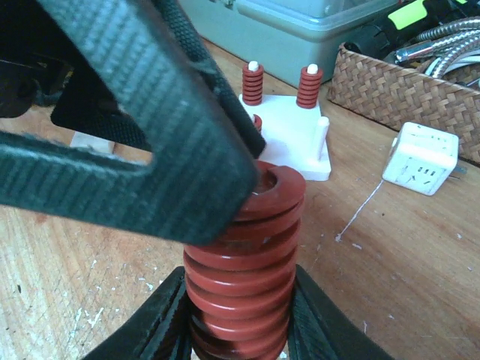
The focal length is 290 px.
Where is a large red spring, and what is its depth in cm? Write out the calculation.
Pixel: (241, 277)
Endpoints: (184, 254), (295, 268)
Size in pixels = √((295 − 184)² + (268 − 254)²) = 112 px
Real size ≈ 2.8 cm
Distance from the camera = focal length × real size ÷ size in pixels = 290 × 2.8 ÷ 112 = 7.2 cm
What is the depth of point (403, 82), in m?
0.364
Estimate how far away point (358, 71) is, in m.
0.399
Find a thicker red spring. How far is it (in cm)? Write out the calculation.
Pixel: (309, 88)
Endpoints: (305, 108), (311, 74)
Size in pixels = √((311 − 305)² + (108 − 74)²) = 35 px
Real size ≈ 4.9 cm
Distance from the camera = focal length × real size ÷ size in pixels = 290 × 4.9 ÷ 35 = 40.6 cm
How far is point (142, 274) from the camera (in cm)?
26.9
